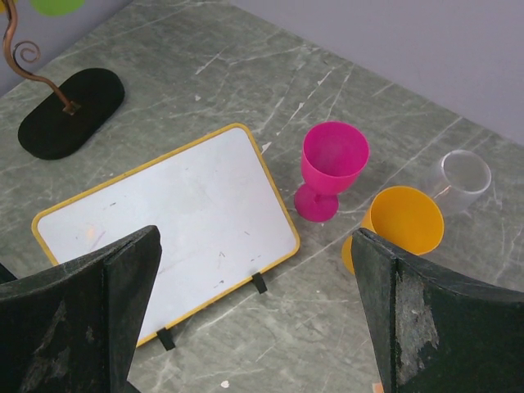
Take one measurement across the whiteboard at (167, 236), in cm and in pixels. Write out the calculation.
Physical size ≈ 20.8 cm
Edges: (136, 169), (201, 308)
Apparent size = sqrt((201 - 136)^2 + (308 - 169)^2) = 153 px
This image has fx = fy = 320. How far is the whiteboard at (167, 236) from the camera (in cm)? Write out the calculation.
Depth = focal length * physical size / apparent size = 320 * 20.8 / 153 = 43.5 cm
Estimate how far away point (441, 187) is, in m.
0.38
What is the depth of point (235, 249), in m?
0.46
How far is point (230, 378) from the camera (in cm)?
43.4
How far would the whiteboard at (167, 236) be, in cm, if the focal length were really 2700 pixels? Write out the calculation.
Depth = focal length * physical size / apparent size = 2700 * 20.8 / 153 = 367.1 cm
